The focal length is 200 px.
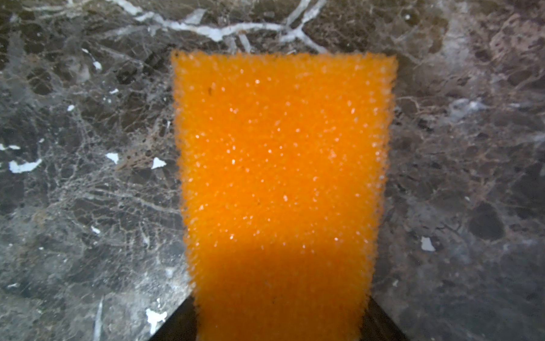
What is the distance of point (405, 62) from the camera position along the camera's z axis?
0.111 m

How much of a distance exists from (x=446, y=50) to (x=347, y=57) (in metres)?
0.051

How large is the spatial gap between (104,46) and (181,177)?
0.092m

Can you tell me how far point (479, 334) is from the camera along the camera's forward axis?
9.2cm

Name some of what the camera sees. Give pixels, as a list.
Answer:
- orange sponge (279, 181)

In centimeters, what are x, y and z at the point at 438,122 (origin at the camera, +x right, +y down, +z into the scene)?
(8.6, -2.3, 10.5)

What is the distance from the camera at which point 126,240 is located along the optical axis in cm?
11.6

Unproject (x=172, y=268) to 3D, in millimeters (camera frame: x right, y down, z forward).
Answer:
(-55, 51, 111)

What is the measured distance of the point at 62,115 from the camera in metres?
0.129

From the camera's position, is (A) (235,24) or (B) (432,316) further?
(A) (235,24)

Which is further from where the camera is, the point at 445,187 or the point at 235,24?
the point at 235,24

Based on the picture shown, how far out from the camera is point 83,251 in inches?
4.63

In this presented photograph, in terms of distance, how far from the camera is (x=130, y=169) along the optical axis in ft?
0.395

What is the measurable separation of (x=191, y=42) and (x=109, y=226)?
111mm

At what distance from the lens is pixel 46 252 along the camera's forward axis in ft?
0.394

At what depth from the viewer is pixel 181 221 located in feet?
0.373

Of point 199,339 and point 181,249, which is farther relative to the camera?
point 181,249

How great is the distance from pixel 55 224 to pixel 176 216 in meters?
0.075
